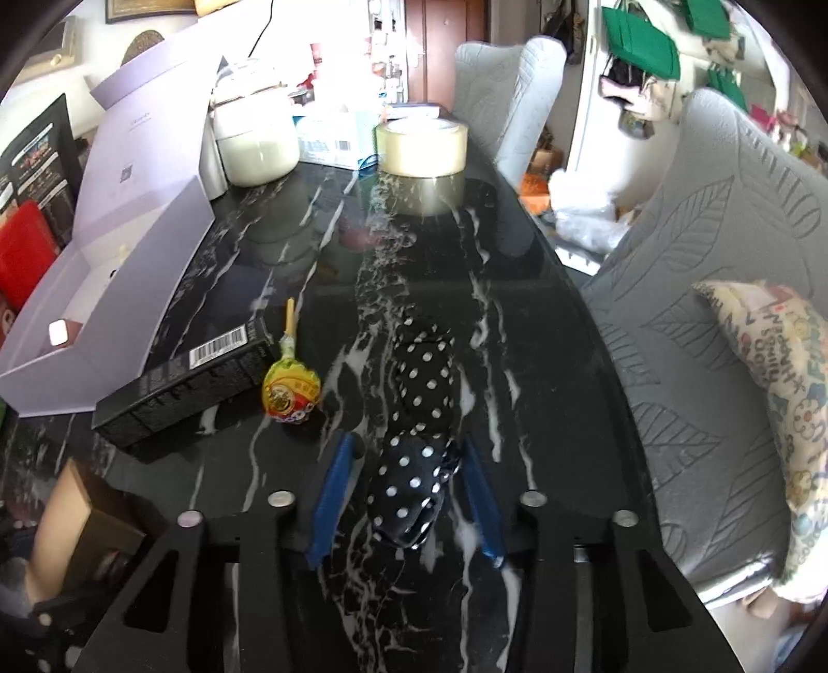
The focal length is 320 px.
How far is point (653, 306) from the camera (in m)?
0.252
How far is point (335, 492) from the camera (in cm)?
8.5
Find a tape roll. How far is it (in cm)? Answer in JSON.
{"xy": [415, 148], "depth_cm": 27.8}
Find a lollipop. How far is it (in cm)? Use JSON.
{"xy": [291, 386], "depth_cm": 12.0}
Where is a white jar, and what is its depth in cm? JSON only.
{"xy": [254, 129], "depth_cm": 25.6}
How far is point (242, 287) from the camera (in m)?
0.199
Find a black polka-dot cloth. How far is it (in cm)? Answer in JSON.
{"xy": [418, 461], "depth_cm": 10.3}
